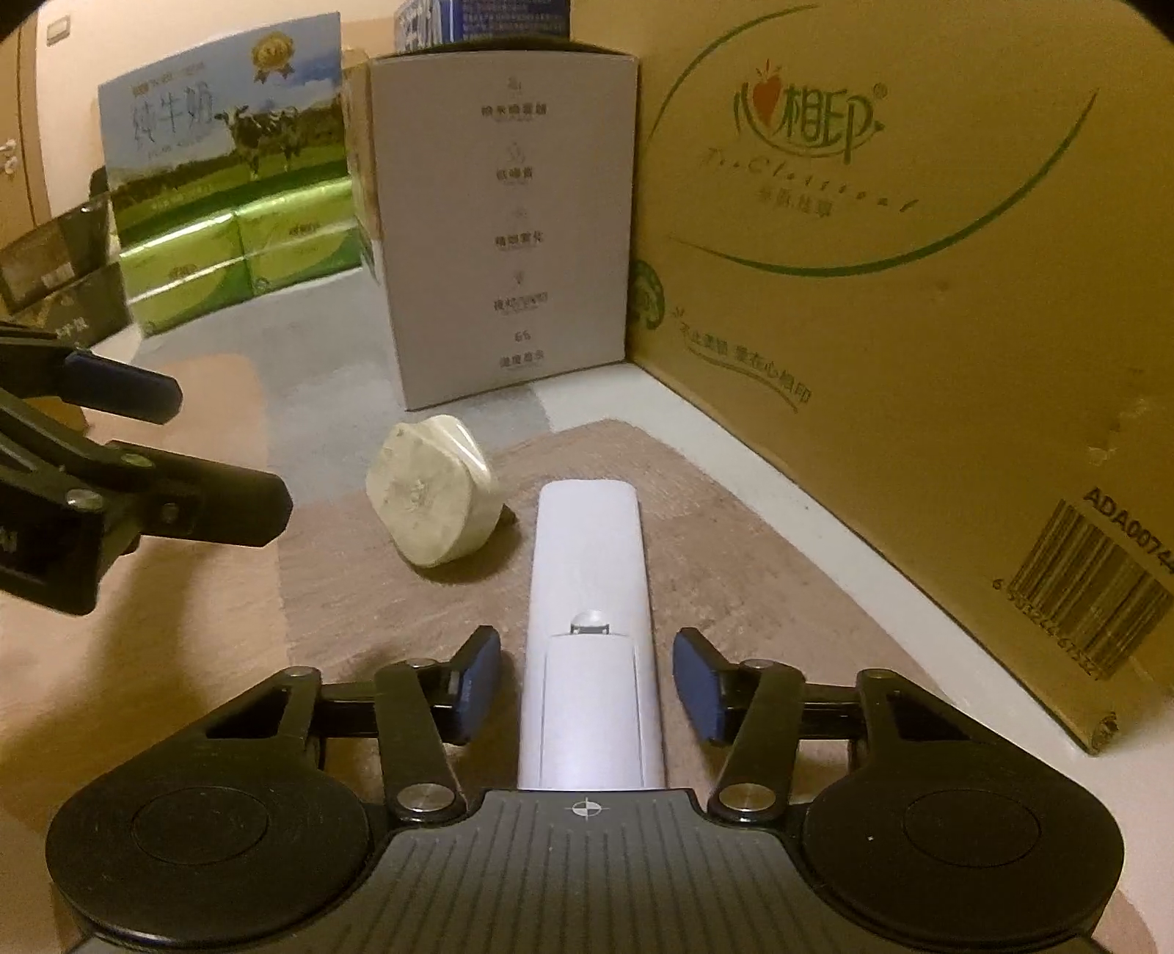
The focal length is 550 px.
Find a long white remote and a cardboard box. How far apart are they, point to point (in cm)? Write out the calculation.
Long white remote: pixel (588, 680), depth ≈ 14.3 cm
Cardboard box: pixel (499, 166), depth ≈ 21.6 cm
Offset in the image plane ≈ 20.8 cm
Depth offset = 21.6 - 14.3 = 7.3 cm
Distance = sqrt(offset in the image plane^2 + depth offset^2) = sqrt(20.8^2 + 7.3^2) = 22.0 cm
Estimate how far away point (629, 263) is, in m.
0.284
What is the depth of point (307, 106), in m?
0.394
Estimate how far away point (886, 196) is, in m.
0.138
